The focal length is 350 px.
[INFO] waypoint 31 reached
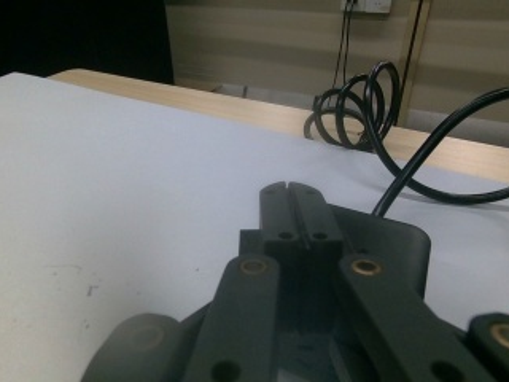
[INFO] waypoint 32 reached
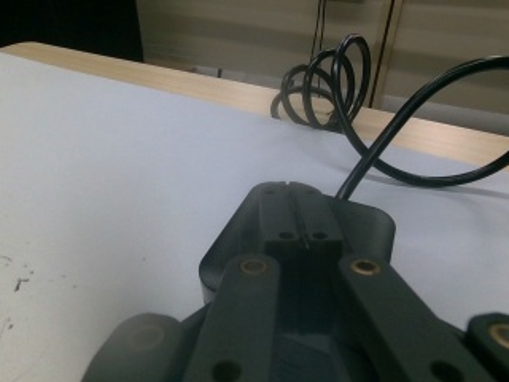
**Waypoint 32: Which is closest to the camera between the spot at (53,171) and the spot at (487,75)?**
That's the spot at (53,171).

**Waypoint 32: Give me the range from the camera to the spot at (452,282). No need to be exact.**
Approximately 0.18 m.

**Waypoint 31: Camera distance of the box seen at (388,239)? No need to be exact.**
The camera is 0.15 m from the box seen at (388,239).

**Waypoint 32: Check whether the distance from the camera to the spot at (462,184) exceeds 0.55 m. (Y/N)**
N

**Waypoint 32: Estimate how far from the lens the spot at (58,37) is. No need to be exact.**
Close to 0.99 m.

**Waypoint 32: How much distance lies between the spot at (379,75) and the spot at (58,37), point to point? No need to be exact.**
My estimate is 1.09 m.

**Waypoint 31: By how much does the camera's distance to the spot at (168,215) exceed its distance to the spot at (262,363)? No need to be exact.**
Just about 0.21 m.

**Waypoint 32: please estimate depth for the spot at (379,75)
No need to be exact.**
1.31 m.

